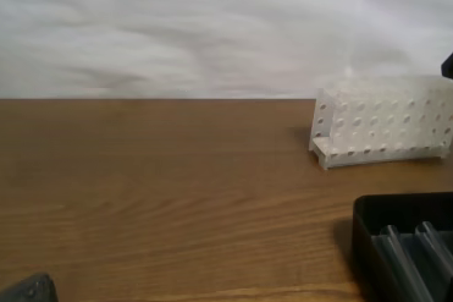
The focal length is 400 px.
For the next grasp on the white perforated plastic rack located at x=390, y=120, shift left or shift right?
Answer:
right
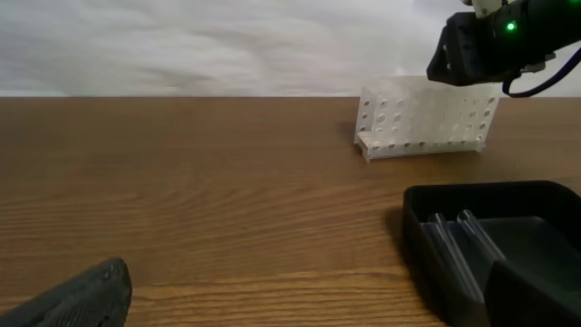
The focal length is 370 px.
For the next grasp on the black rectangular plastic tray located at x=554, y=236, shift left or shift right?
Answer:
right
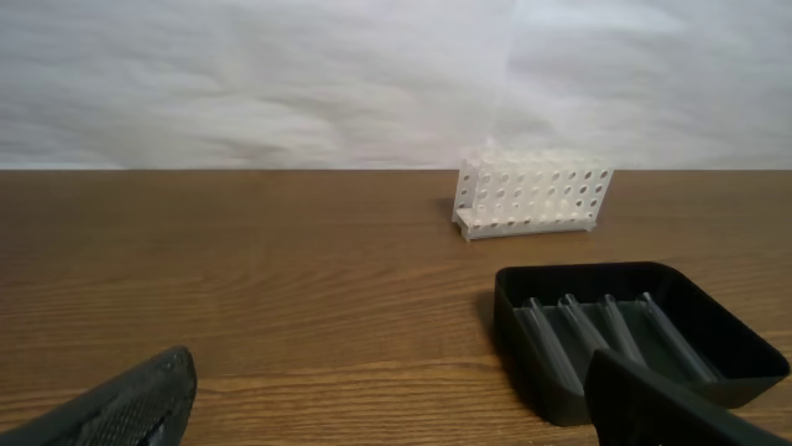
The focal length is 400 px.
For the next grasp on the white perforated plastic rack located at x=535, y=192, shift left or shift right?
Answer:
right
